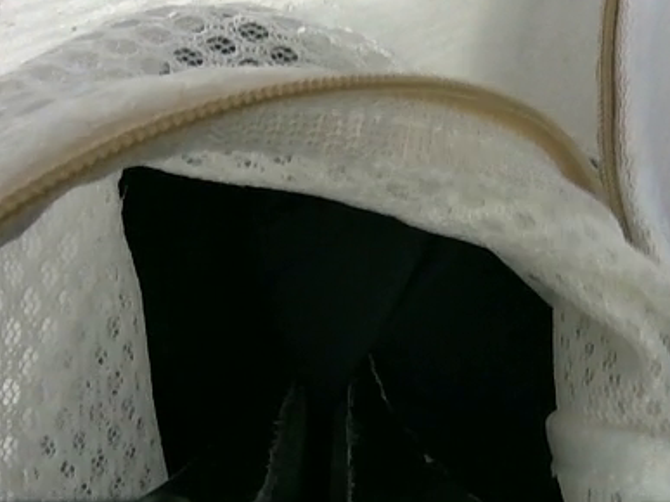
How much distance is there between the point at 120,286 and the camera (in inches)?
4.76

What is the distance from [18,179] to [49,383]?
4.9 centimetres

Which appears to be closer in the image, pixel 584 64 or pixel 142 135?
pixel 142 135

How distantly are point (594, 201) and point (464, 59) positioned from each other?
63 mm

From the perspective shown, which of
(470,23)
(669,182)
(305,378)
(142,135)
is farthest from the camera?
(669,182)

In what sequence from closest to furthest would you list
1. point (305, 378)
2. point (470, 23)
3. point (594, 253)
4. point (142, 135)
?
point (142, 135)
point (594, 253)
point (305, 378)
point (470, 23)

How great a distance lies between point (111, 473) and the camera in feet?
0.394

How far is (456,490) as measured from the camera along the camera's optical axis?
0.078 meters

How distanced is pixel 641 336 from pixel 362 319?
2.28 inches

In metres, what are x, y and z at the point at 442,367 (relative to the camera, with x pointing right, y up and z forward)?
(0.024, -0.026, 0.149)

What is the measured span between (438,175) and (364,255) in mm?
57

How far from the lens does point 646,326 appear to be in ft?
0.353

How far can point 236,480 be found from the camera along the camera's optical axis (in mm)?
82

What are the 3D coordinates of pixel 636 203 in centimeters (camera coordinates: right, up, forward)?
(5.3, 0.8, 11.6)

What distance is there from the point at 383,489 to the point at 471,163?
43 mm

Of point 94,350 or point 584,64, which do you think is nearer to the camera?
point 94,350

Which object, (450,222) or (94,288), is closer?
(450,222)

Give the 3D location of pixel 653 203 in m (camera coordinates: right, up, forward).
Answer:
(0.057, 0.009, 0.117)

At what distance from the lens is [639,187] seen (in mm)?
116

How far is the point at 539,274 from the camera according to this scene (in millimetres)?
105

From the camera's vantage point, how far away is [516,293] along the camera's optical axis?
0.147m

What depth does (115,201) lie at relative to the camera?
0.120 meters
